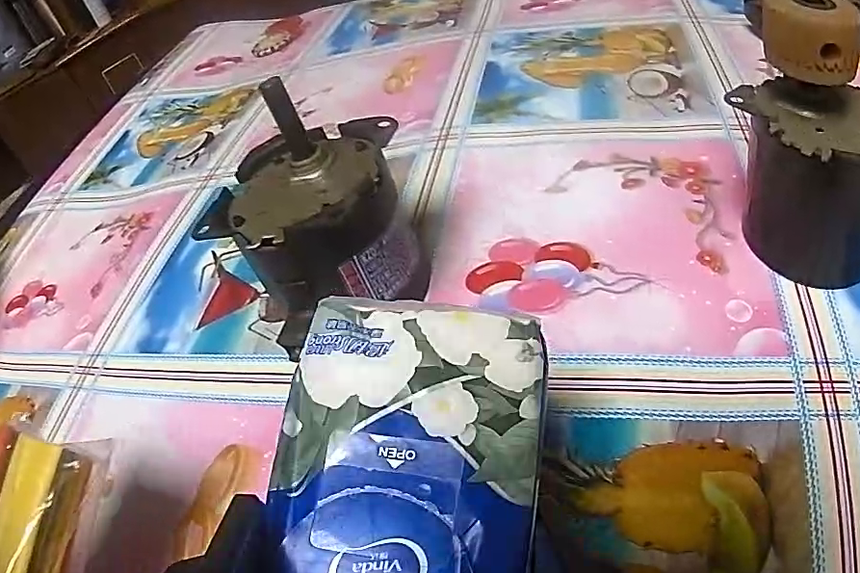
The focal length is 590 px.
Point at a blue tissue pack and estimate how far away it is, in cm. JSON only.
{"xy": [401, 498], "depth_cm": 10.8}
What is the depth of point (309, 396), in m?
0.123
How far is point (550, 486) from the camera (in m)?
0.160
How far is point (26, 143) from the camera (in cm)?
143.1
